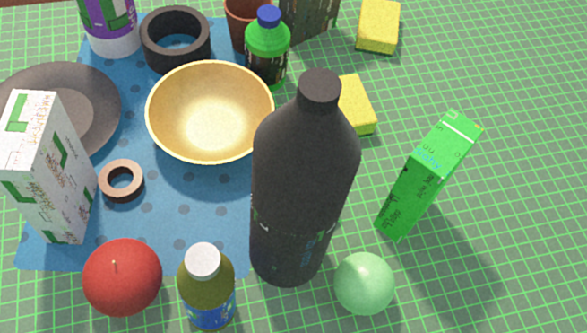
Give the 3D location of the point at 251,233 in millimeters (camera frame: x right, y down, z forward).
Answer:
(-44, 69, 527)

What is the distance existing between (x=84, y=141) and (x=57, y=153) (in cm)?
15.5

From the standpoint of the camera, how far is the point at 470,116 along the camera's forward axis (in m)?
0.735

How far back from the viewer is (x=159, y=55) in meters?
0.686

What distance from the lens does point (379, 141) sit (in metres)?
0.700

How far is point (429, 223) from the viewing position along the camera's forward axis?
64.4 cm

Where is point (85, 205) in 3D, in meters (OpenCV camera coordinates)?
(-0.243, 0.045, 0.591)

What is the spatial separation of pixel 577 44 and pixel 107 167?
747mm

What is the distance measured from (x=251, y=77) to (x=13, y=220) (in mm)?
340

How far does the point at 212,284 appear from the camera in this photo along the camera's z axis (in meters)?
0.450

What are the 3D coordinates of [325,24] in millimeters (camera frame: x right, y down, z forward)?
(50, -219, 781)

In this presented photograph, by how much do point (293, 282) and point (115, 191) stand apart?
238 mm

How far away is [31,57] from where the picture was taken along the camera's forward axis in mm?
721

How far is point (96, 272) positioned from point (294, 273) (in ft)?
0.657

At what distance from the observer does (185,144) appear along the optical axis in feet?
2.178

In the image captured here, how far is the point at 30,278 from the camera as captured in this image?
0.565 metres

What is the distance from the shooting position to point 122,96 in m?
0.700
